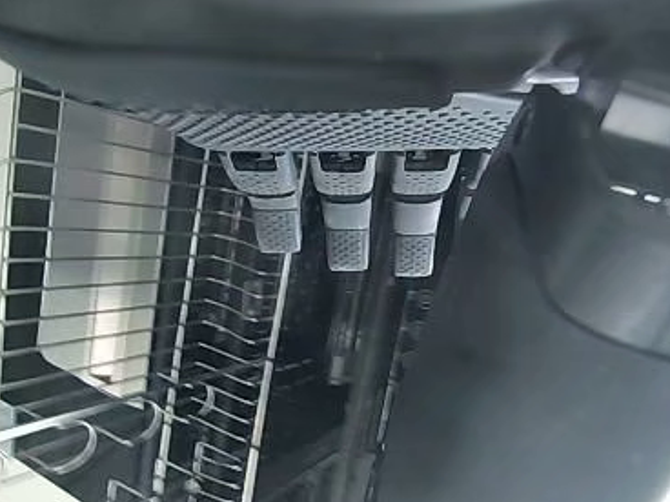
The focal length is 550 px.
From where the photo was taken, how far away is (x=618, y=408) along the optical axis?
0.06m

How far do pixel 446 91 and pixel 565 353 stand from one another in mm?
32

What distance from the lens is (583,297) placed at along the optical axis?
0.05m

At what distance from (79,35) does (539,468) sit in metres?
0.07

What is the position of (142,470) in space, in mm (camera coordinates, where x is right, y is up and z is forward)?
(-183, -212, 554)

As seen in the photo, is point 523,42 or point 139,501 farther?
point 139,501

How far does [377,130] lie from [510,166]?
5.4 cm

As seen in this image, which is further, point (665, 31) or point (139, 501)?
point (139, 501)

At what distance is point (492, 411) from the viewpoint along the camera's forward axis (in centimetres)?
6.3

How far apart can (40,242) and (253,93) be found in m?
0.60

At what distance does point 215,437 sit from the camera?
51.8cm

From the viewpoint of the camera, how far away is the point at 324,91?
0.06m

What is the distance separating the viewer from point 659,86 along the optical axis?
50mm

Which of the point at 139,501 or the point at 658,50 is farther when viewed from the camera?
the point at 139,501

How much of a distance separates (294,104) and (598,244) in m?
0.04

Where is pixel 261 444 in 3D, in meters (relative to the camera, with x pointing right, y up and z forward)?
(-0.063, -0.171, 0.495)

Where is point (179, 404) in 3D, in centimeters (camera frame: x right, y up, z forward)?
(-14.4, -14.5, 53.5)

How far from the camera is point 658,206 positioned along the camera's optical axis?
0.05 metres

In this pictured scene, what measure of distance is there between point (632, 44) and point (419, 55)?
0.068 feet

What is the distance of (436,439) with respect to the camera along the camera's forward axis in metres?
0.07

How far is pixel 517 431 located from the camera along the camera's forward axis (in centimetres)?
6.2
